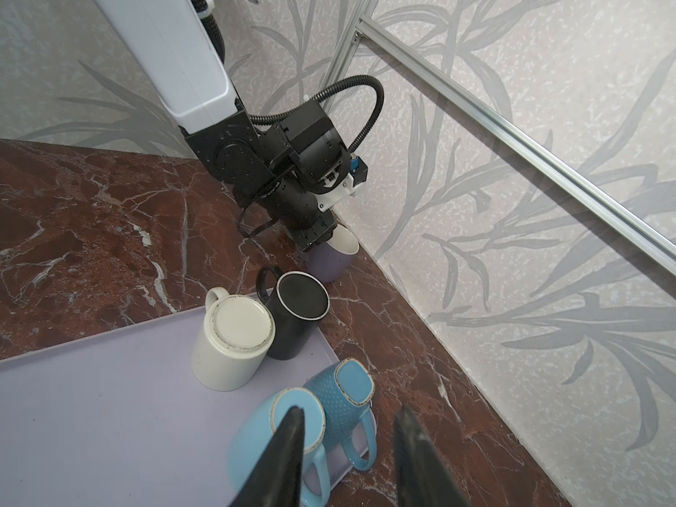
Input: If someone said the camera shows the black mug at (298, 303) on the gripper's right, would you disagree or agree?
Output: Disagree.
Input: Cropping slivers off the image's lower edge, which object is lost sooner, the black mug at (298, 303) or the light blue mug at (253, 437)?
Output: The light blue mug.
